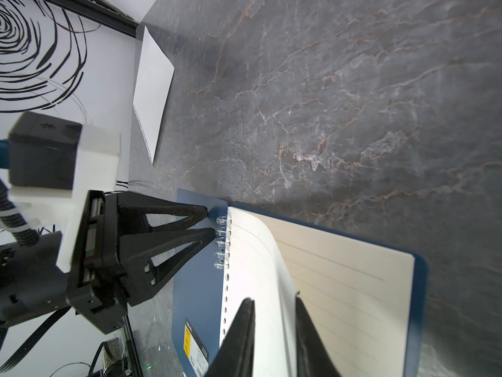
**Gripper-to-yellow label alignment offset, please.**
111 millimetres left, 190 millimetres down

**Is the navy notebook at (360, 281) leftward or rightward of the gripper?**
right

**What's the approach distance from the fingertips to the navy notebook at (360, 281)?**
14 millimetres

